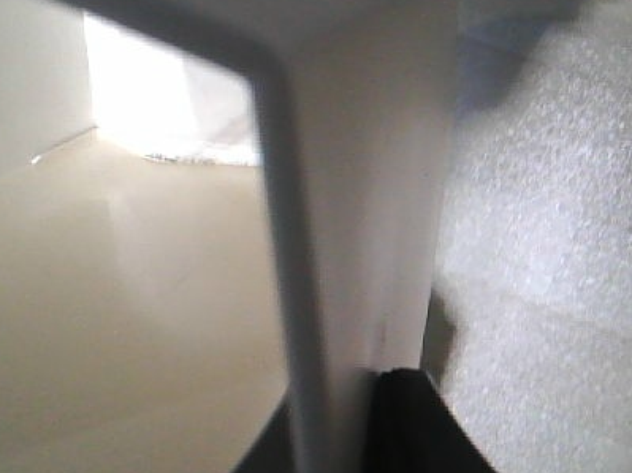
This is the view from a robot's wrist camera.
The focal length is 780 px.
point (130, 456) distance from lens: 28.0 cm
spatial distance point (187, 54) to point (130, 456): 24.0 cm
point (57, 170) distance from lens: 51.5 cm
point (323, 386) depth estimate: 9.5 cm
